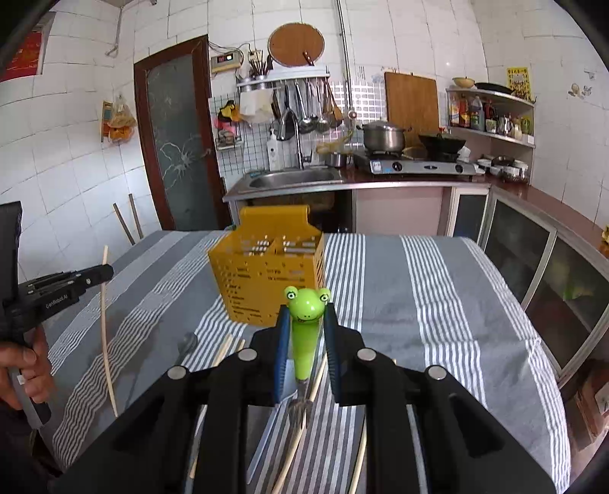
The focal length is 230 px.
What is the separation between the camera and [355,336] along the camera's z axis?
91 mm

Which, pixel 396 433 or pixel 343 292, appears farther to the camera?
pixel 343 292

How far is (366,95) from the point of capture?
1.304 meters

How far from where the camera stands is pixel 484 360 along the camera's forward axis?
0.223 m

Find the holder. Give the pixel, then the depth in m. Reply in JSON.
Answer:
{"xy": [272, 276], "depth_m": 0.298}

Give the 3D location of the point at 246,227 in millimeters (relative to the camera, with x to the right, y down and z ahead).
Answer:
(-92, -36, 359)

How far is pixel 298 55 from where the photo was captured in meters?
1.141

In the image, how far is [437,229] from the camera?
4.139 feet

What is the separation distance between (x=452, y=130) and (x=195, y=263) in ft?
6.265

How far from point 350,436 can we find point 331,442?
22mm

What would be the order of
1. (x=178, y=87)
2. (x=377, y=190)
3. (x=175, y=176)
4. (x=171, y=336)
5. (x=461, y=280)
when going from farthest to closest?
(x=175, y=176), (x=178, y=87), (x=377, y=190), (x=461, y=280), (x=171, y=336)

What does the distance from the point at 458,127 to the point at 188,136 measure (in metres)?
2.003

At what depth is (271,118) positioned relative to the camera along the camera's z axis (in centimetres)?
131.4

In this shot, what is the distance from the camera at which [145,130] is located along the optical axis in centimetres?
131.4

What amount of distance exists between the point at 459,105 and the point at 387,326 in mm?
1864

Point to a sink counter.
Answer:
(300, 178)

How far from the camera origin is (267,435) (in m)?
0.198

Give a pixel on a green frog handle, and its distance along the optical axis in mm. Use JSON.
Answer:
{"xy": [304, 334], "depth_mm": 120}

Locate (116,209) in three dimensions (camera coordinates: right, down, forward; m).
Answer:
(-1.447, -0.314, 1.352)

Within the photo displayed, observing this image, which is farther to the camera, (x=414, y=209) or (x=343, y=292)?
(x=414, y=209)
